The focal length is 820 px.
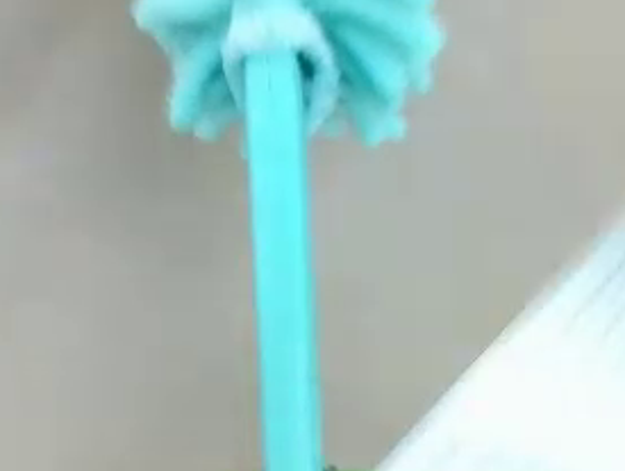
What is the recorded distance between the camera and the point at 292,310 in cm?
13.3

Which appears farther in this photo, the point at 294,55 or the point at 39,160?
the point at 39,160

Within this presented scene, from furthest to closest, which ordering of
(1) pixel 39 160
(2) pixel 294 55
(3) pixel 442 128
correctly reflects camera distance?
1. (3) pixel 442 128
2. (1) pixel 39 160
3. (2) pixel 294 55

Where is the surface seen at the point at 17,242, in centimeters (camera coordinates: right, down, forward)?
(-17.3, 0.3, 46.3)

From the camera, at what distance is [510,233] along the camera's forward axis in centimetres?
51.0

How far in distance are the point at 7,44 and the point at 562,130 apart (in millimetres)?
352

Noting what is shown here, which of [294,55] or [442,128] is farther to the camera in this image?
[442,128]

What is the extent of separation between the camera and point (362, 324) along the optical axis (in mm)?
494

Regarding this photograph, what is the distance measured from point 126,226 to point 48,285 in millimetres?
57

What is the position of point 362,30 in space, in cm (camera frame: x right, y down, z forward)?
(0.9, -3.7, 14.6)

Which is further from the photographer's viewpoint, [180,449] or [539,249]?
[539,249]

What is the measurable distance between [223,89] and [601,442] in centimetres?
61.4

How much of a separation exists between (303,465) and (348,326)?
0.366 m

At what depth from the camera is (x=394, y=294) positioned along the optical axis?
1.631 ft

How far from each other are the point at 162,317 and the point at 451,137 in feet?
0.680

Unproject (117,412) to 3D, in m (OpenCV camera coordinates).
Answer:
(-0.114, 0.104, 0.469)

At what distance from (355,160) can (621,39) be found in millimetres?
209

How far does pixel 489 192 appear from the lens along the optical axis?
0.510 metres

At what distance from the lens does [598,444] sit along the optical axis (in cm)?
66.9

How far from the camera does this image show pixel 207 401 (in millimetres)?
477

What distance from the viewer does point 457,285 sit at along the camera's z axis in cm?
50.4

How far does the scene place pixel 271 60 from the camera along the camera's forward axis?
0.137 m

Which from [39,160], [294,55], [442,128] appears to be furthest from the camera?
[442,128]
